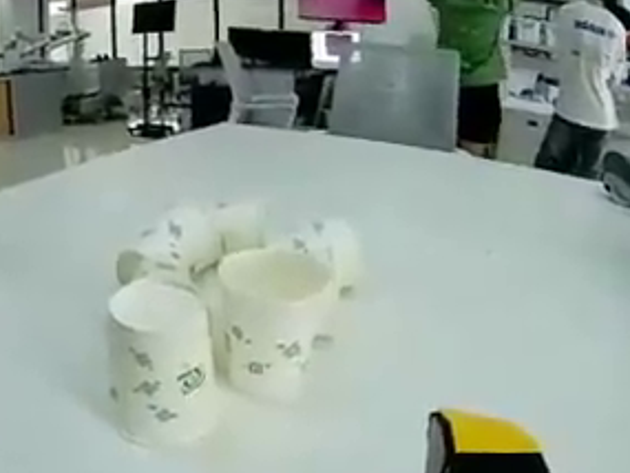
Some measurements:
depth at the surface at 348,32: 3.208 m
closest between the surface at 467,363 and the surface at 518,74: the surface at 467,363
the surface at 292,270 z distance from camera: 0.306 m
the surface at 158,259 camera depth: 0.356 m
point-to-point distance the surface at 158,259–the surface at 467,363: 0.267 m
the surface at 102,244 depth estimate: 0.494 m
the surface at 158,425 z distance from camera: 0.247 m
